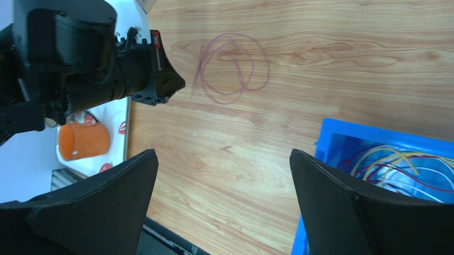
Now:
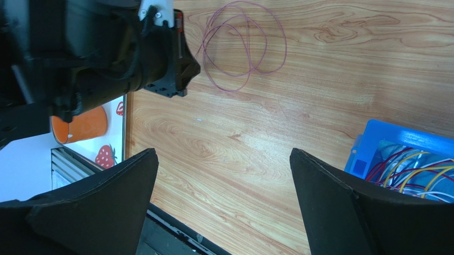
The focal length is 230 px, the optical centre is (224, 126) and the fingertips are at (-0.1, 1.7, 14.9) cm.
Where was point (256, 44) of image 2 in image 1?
[242, 67]
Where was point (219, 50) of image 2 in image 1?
[212, 73]
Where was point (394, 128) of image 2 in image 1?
[345, 124]
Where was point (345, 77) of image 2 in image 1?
[315, 92]
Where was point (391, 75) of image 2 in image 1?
[351, 90]
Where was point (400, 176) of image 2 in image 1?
[363, 172]
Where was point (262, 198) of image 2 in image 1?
[251, 204]
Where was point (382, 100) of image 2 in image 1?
[346, 110]
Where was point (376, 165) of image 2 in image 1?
[341, 163]
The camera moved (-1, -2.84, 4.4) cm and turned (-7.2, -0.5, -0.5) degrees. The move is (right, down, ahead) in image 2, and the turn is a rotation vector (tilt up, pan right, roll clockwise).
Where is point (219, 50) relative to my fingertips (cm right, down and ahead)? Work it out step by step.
Match in image 1: (212, 73)
Lens distortion: small
With the camera's turn undone = (212, 73) rotated by (7.2, 0.5, 0.5) degrees = (214, 41)
Shift in y = 41 - 50 = -9 px, too small to triangulate
Depth by eye: about 35.2 cm
Right of the camera: about -0.7 cm
Down from the camera: about -11.8 cm
From the fingertips = (right, down, depth) - fingertips = (-0.7, -11.8, 35.2) - (-0.1, 1.7, 14.9) = (-0.6, -13.5, 20.3) cm
Is that point where the fingertips would close? no
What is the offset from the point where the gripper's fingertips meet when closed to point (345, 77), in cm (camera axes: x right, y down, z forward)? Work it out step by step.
Match in image 1: (315, 92)
Lens distortion: small
With the camera's turn undone = (315, 92) rotated by (7.2, 0.5, 0.5) degrees = (320, 62)
Shift in x = 320 - 345 = -25 px
Pixels from centre = 320 - 224 = 96 px
Depth = (focal length * move right - pixels from centre * move ahead) / shift = (230 * (-1) - 96 * 4.4) / (-25) = (-230 - 422.4) / (-25) = -652.4 / (-25) = 26.1 cm
Right of the camera: about 14.0 cm
Down from the camera: about -5.6 cm
From the fingertips = (right, down, depth) - fingertips = (14.0, -5.6, 26.1) - (-0.1, 1.7, 14.9) = (14.1, -7.3, 11.2) cm
Is that point where the fingertips would close? no
